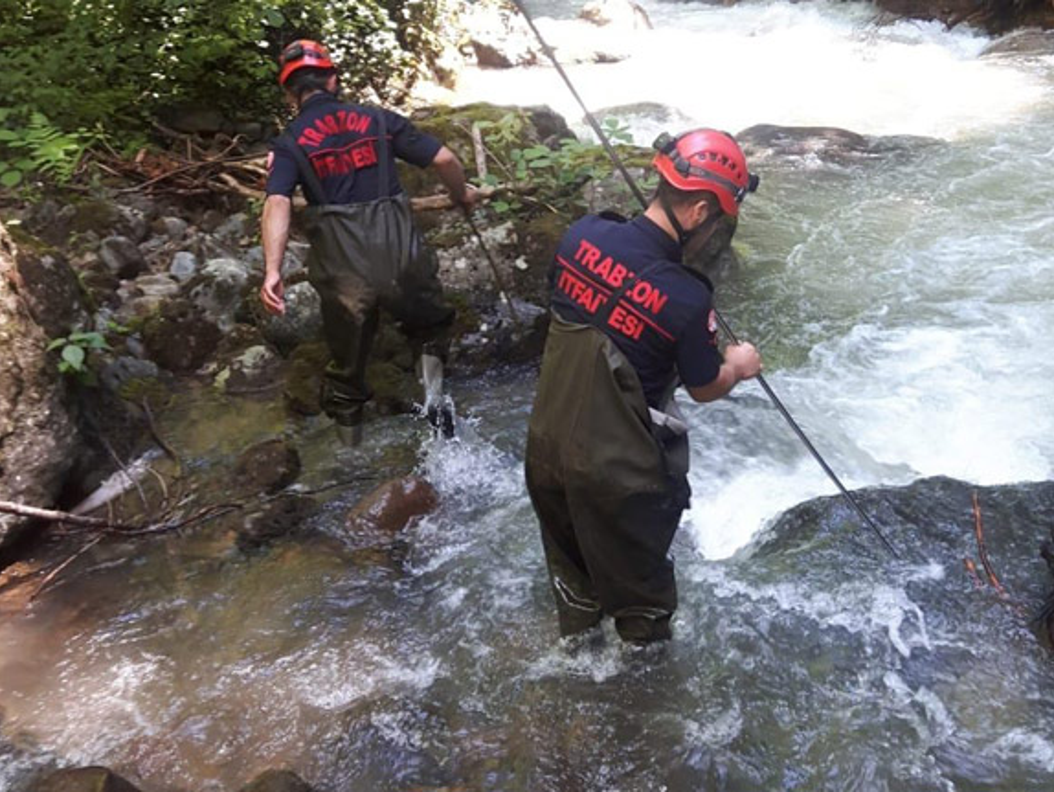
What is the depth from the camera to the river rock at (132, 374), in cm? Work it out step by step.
Opposite edges: (99, 374), (158, 375)
Physical size across the line of sight ~ 38.4 cm
Size in pixels = sqrt((158 - 99)**2 + (375 - 374)**2) = 59 px
Focal length ~ 800 px
Depth = focal length * physical size / size in pixels = 800 * 38.4 / 59 = 520.7 cm
